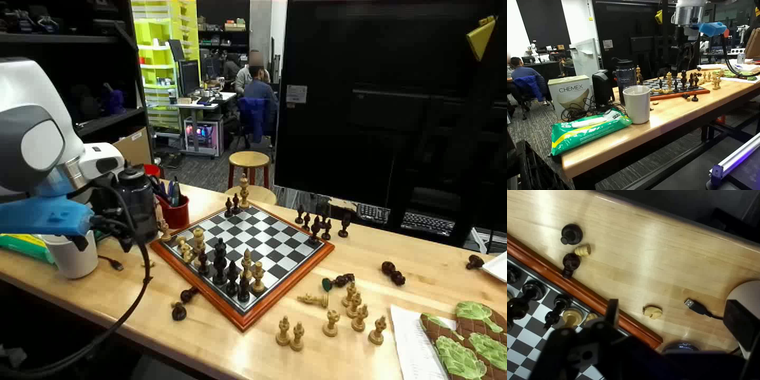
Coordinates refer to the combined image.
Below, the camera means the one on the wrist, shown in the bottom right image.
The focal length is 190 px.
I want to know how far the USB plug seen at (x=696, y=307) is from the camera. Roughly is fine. 0.33 metres.
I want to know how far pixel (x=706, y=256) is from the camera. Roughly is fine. 0.29 metres.
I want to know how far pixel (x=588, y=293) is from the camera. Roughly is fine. 0.33 metres.
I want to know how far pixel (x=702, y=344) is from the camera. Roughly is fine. 0.38 metres.
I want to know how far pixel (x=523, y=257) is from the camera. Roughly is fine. 0.30 metres.
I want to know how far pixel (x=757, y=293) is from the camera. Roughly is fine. 0.27 metres.
